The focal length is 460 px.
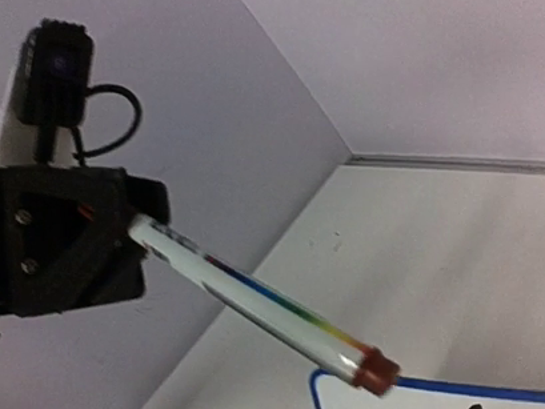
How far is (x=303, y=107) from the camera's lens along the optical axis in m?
0.90

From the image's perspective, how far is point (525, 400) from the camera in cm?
20.9

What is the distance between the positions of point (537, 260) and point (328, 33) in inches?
18.95

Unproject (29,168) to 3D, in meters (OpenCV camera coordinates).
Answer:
(-0.103, -0.016, 0.177)

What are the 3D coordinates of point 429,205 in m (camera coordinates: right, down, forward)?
(0.242, 0.001, 0.680)

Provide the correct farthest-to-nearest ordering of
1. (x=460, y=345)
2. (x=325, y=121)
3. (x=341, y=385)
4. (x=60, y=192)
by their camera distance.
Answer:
(x=325, y=121), (x=460, y=345), (x=341, y=385), (x=60, y=192)

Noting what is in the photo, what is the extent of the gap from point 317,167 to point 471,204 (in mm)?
373

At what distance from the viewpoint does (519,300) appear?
0.47 m

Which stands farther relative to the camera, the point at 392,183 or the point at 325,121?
the point at 325,121

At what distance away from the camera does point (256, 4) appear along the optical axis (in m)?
0.79

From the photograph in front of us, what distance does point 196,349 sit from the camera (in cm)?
77.3

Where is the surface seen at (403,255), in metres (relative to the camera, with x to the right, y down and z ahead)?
(0.188, 0.072, 0.641)

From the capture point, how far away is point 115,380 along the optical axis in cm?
72.9

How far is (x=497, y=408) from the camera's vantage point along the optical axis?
0.22 m

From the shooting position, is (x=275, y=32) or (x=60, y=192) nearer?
(x=60, y=192)

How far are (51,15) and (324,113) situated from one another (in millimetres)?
557

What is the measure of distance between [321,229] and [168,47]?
41.8 centimetres

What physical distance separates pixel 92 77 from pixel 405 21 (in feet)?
1.59

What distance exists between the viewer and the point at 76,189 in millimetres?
164

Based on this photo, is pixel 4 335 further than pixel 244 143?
No

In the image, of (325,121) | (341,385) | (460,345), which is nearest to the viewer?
(341,385)

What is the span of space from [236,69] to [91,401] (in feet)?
2.13

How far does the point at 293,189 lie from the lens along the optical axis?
90.6 centimetres
